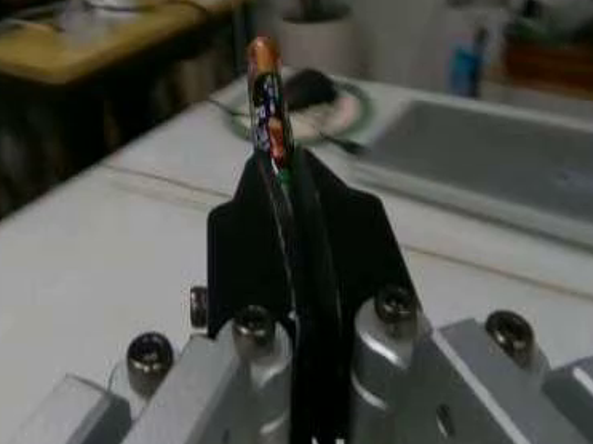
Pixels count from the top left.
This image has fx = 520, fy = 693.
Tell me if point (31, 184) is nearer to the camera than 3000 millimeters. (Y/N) Y
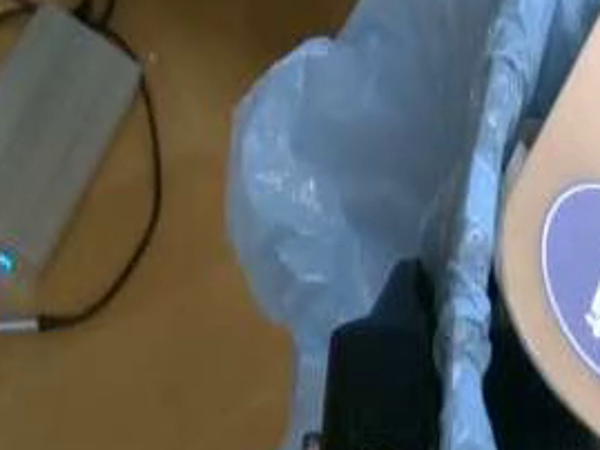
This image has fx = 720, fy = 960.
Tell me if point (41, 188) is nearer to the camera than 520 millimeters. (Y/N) N
